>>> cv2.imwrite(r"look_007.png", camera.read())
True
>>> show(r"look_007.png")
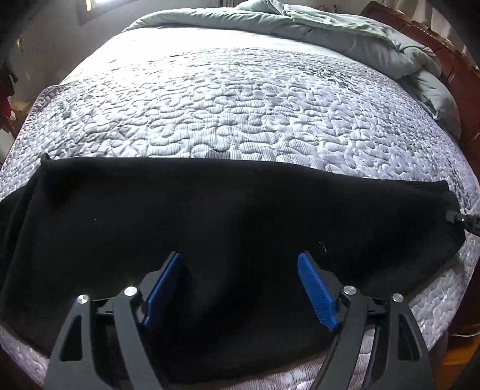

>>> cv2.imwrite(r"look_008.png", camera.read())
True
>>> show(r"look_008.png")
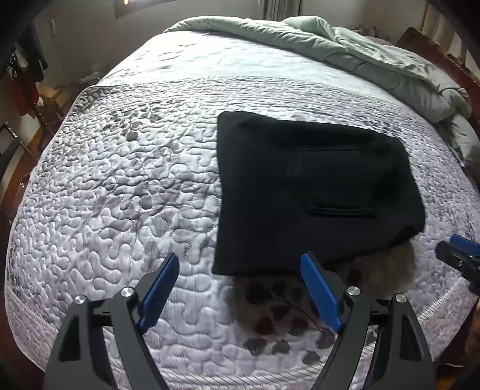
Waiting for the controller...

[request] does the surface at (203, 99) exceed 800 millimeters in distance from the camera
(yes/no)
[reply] no
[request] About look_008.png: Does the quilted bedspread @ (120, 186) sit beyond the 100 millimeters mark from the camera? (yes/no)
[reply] yes
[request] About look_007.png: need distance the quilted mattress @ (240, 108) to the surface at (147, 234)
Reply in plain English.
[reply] ~181 millimeters
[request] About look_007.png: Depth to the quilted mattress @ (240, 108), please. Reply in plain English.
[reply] Estimated at 210 millimeters.
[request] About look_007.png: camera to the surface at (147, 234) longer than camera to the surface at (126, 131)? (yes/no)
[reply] no
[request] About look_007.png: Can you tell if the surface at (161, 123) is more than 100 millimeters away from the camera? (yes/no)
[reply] yes
